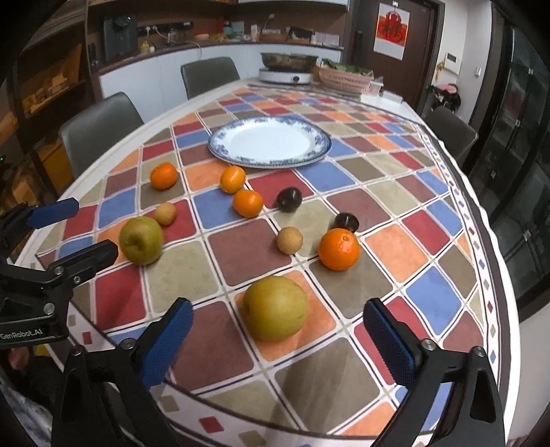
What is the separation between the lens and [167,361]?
0.074 meters

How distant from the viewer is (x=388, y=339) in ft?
0.256

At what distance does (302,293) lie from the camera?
0.147 metres

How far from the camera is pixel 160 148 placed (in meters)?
0.352

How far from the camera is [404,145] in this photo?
0.424 metres

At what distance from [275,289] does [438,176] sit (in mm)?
441

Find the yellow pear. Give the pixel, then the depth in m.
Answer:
(275, 308), 0.134 m

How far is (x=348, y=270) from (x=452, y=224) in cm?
22.9

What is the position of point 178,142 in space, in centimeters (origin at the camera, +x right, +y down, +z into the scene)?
(-20.1, -19.2, 36.6)

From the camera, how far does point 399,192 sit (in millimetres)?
293

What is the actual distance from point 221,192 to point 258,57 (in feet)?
6.791

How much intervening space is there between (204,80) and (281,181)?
3.016 feet

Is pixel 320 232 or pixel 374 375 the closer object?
pixel 374 375

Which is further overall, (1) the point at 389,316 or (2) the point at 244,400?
(2) the point at 244,400

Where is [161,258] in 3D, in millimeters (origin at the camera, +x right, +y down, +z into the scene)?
(-124, 23, 200)

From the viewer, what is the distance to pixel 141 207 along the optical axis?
246 millimetres

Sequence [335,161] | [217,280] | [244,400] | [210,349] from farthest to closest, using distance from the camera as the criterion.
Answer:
1. [335,161]
2. [217,280]
3. [210,349]
4. [244,400]

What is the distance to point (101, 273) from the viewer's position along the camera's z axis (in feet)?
0.591
